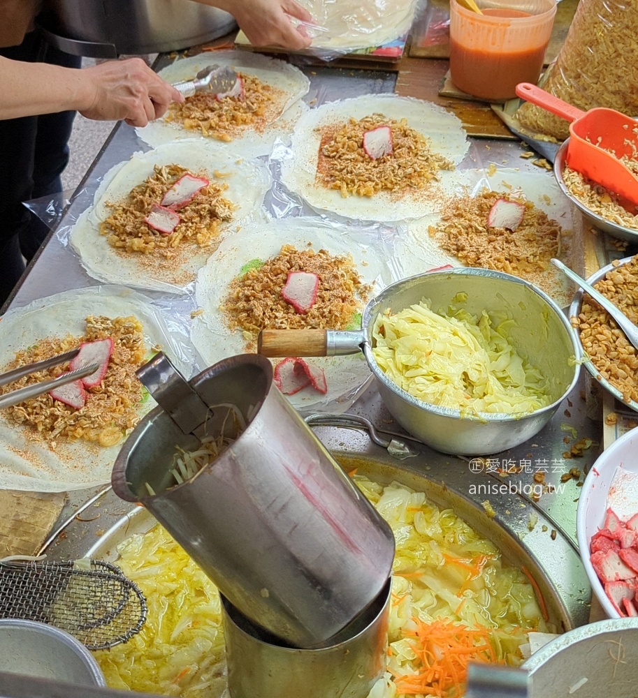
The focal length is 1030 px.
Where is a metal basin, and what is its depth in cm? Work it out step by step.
Location: (441, 490)
Opposite edges: (76, 523), (575, 548)
Apparent span = sqrt((575 - 76)^2 + (548 - 523)^2) = 500 px
Physical span: about 48.7 cm
Distance from the camera = focal length * physical span / apparent span = 1030 * 48.7 / 500 = 100.3 cm
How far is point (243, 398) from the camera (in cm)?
78.4
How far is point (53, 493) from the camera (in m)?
1.057
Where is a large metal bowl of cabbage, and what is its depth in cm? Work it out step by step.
Location: (470, 358)
Opposite edges: (363, 329), (573, 385)
Apparent span = sqrt((573 - 363)^2 + (385 - 329)^2) = 217 px
Physical span: about 22.2 cm
Distance from the camera = focal length * physical span / apparent span = 1030 * 22.2 / 217 = 105.4 cm
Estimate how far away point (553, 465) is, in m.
1.046
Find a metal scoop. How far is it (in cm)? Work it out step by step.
Location: (209, 81)
Opposite edges: (175, 88), (236, 75)
Apparent span = sqrt((236 - 175)^2 + (88 - 75)^2) = 62 px
Physical span: about 9.4 cm
Distance from the camera = focal length * physical span / apparent span = 1030 * 9.4 / 62 = 156.2 cm
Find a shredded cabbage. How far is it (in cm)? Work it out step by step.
Location: (458, 360)
Opposite edges: (374, 329), (550, 394)
Apparent span = sqrt((550 - 374)^2 + (394 - 329)^2) = 188 px
Physical span: about 19.2 cm
Distance from the camera = focal length * physical span / apparent span = 1030 * 19.2 / 188 = 105.2 cm
